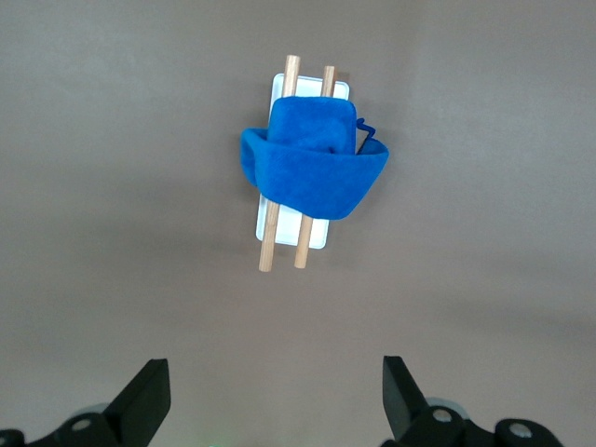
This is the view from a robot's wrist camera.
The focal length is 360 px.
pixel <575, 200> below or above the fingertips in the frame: above
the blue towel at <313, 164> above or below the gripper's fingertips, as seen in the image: above
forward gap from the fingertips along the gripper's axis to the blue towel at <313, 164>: 24.3cm
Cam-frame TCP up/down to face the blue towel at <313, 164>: up
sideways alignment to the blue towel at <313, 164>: right 2.4cm
